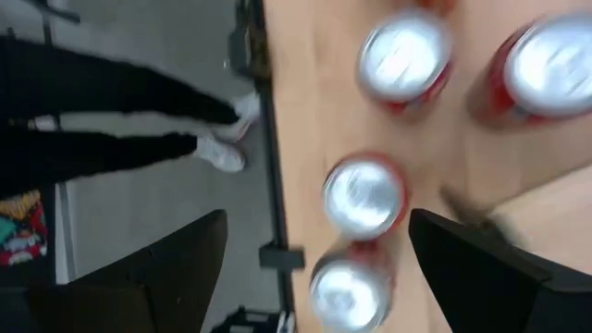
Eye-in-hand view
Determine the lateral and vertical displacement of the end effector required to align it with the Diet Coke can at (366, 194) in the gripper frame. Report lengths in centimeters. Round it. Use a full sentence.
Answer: The alignment correction needed for the Diet Coke can at (366, 194) in the gripper frame is 4 cm right and 3 cm down.
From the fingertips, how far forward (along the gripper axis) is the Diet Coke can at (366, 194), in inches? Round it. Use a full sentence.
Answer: To be level with the Diet Coke can at (366, 194), the gripper must still advance 4 in.
